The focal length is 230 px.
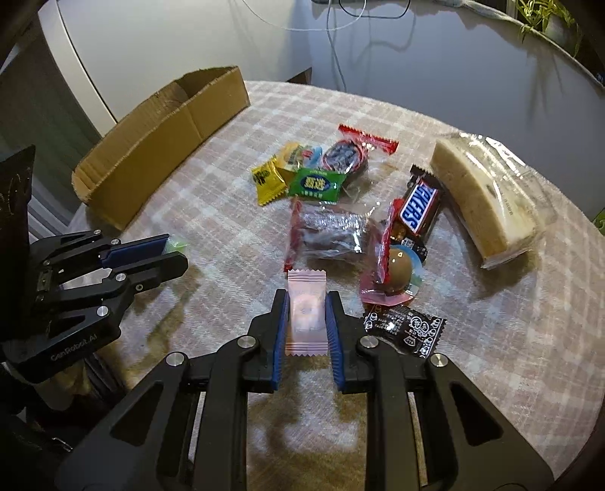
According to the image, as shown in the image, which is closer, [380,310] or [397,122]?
[380,310]

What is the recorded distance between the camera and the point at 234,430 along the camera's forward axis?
0.041 m

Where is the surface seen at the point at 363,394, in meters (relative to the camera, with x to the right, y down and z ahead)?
(0.035, 0.092, 0.111)

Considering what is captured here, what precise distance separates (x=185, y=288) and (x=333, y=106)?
260 mm

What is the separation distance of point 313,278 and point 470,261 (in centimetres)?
11.9

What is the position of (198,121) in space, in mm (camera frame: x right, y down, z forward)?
(-126, -140, 233)

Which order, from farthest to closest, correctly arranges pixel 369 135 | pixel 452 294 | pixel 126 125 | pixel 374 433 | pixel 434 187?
pixel 126 125, pixel 369 135, pixel 434 187, pixel 452 294, pixel 374 433

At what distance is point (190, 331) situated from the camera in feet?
0.471

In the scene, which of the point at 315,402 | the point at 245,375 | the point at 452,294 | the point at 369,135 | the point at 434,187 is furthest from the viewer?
the point at 369,135

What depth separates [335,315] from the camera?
0.097 metres

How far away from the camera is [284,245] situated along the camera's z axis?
170 millimetres

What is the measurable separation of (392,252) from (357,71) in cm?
70.5

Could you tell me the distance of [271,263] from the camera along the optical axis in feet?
0.537

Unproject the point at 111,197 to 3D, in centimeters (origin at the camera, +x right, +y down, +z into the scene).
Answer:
(-19.6, -4.2, 17.5)

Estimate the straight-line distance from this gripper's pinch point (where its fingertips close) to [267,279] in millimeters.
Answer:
39

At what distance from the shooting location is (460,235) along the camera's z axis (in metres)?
0.152

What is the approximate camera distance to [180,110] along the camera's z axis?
20.1cm

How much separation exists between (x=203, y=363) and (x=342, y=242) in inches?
3.81

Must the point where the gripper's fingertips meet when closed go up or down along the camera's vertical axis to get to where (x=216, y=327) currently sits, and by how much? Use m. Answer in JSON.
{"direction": "down", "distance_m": 0.024}

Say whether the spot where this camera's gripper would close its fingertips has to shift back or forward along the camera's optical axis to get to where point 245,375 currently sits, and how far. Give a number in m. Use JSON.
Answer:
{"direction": "back", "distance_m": 0.064}

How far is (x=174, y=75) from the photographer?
0.336 m

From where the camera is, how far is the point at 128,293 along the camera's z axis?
4.00 inches

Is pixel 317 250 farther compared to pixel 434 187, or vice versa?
pixel 434 187

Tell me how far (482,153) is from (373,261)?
0.130 m

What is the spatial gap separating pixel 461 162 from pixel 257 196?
169 mm

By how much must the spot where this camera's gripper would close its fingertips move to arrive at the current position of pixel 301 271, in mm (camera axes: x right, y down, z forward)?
(-3, -17, 6)

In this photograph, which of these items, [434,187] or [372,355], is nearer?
[372,355]
